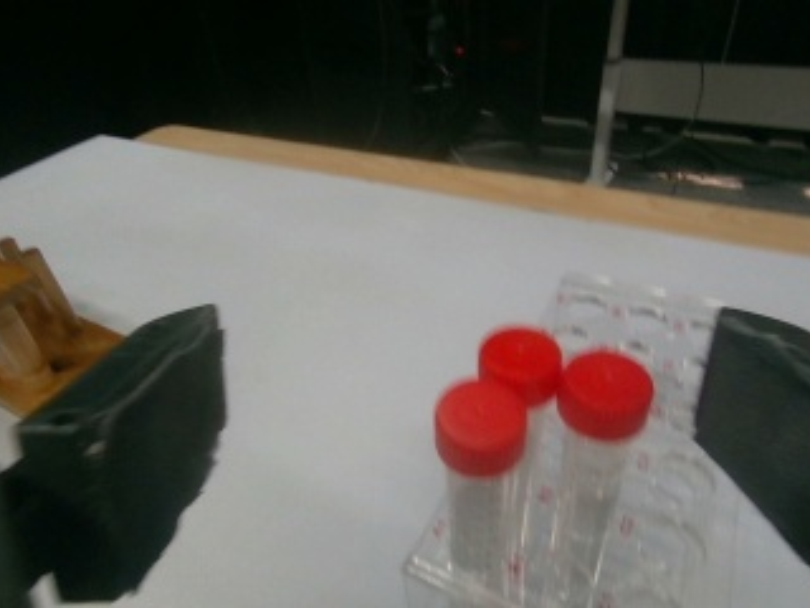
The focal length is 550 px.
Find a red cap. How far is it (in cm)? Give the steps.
Position in the image: (482, 419)
Edges: (480, 381), (480, 475)
Size in pixels = 475 - 381 = 94 px
True size: about 2.1 cm
Distance = focal length * true size / size in pixels = 550 * 2.1 / 94 = 12.3 cm
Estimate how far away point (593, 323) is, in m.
0.231
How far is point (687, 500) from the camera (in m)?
0.165
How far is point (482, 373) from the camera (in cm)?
13.9
